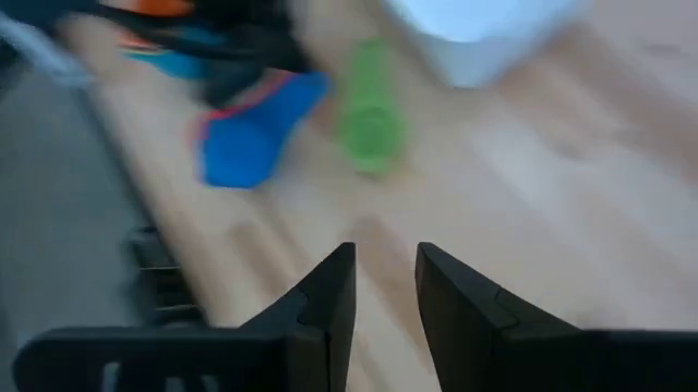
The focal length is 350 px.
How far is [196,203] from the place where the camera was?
0.355 m

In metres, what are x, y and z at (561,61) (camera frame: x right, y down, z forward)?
(0.160, -0.107, 0.270)

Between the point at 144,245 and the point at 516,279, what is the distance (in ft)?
1.125

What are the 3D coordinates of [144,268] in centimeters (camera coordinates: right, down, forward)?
(-19.7, 6.5, 32.8)

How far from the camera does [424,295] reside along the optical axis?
0.093 metres

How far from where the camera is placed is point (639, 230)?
231mm

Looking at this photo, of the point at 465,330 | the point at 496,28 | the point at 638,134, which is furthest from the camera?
the point at 638,134

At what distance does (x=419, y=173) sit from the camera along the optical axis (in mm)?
291

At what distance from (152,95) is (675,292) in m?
0.507

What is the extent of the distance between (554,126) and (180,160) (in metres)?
0.353

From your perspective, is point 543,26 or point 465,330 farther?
point 543,26

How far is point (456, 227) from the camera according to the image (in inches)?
10.70

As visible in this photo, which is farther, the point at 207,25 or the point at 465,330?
the point at 207,25

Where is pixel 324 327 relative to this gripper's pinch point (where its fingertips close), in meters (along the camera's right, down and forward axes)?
(-0.016, 0.003, -0.051)

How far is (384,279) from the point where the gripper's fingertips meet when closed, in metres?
0.178

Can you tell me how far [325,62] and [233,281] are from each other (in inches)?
8.85

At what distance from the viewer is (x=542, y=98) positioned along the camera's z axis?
0.882 feet

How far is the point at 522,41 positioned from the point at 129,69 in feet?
1.428

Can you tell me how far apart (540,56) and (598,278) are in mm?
172

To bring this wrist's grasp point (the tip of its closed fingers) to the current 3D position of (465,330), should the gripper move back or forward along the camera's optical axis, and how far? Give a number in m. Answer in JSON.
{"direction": "back", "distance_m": 0.040}

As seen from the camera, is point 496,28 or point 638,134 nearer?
point 496,28

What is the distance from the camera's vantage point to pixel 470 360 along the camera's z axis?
67 millimetres

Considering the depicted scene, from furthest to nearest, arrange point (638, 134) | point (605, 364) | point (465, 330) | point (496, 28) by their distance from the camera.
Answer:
point (638, 134) → point (496, 28) → point (465, 330) → point (605, 364)

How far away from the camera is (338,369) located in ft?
0.234

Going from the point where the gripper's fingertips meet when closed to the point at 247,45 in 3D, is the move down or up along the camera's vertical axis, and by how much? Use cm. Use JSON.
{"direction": "up", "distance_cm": 11.4}

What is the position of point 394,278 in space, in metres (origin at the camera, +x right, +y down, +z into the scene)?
(0.031, 0.062, 0.278)

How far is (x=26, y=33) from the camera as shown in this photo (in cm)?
41.3
